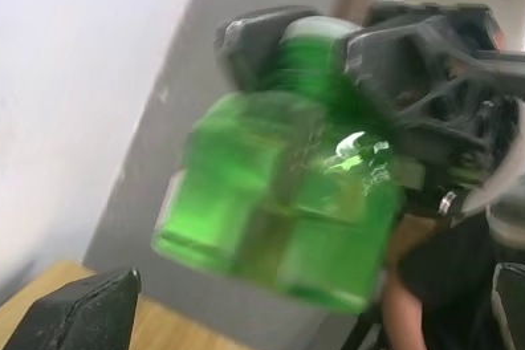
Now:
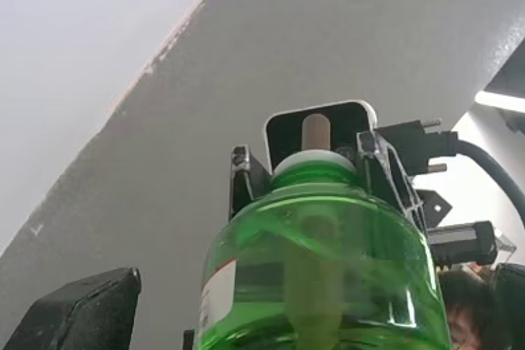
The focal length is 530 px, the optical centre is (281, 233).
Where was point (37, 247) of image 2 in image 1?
[167, 112]
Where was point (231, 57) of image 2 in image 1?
out of view
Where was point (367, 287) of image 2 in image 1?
moved
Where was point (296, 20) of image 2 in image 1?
out of view
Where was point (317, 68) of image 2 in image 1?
out of view
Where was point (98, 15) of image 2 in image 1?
out of view
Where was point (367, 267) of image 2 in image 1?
moved
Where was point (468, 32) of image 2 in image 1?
out of view
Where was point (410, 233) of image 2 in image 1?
on the gripper
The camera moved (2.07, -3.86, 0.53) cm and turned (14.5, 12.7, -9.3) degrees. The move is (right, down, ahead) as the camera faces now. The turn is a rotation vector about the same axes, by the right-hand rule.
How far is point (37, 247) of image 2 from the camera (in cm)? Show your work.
Match in image 1: (167, 112)
Lens distortion: small
With the camera's turn undone = (167, 112) rotated by (-14.5, -12.7, 9.3) degrees = (53, 217)
Parallax in y = 217 - 247 = -30 px
Pixels from centre = 217 - 233 = -16 px
Depth = (focal length · move down - pixels from centre · move ahead) / parallax = (530 · (-3.86) - (-16) · 0.53) / (-30) = (-2045.8 - (-8.48)) / (-30) = -2037.32 / (-30) = 67.9 cm
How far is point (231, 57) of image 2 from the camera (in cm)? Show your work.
Match in image 1: out of view, so can't triangulate
Estimated depth ≈ 69.4 cm
